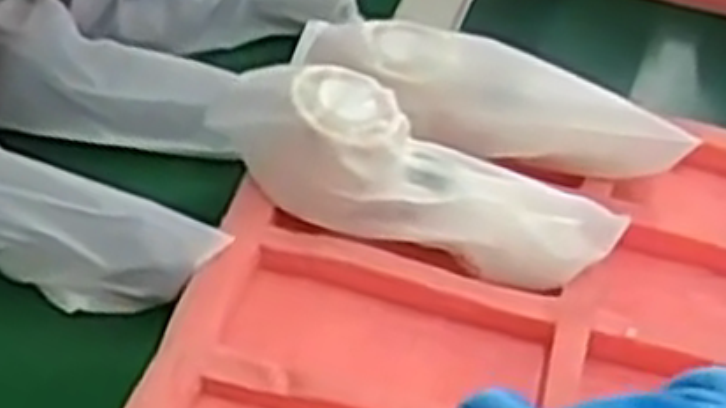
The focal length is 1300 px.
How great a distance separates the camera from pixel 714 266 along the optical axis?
64.8 centimetres

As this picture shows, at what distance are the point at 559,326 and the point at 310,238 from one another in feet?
0.400

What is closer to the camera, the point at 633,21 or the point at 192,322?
the point at 192,322

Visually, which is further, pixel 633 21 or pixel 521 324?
pixel 633 21

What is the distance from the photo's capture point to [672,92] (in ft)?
2.897

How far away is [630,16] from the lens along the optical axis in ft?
2.960

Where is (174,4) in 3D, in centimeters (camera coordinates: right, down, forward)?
(-10.8, -11.5, 74.6)

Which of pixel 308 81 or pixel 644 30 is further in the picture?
pixel 644 30

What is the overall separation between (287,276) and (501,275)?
100mm

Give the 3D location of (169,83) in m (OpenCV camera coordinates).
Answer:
(-0.103, -0.064, 0.688)

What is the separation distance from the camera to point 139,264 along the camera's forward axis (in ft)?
1.905

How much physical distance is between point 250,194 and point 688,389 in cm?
26.1

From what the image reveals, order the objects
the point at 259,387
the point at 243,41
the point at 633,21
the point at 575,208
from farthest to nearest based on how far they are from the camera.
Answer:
the point at 633,21, the point at 243,41, the point at 575,208, the point at 259,387

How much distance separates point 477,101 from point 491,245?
8.6 cm

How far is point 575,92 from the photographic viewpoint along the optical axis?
65.9cm

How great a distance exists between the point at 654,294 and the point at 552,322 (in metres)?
0.069

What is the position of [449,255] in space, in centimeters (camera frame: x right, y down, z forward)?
(4.0, 2.4, 61.2)

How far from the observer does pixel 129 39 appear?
0.735m

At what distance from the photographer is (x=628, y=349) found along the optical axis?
23.05 inches

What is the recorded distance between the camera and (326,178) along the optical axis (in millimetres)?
600

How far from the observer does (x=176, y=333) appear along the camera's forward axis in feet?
1.814

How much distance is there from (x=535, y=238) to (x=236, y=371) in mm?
153

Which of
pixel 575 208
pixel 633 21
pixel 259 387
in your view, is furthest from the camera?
pixel 633 21
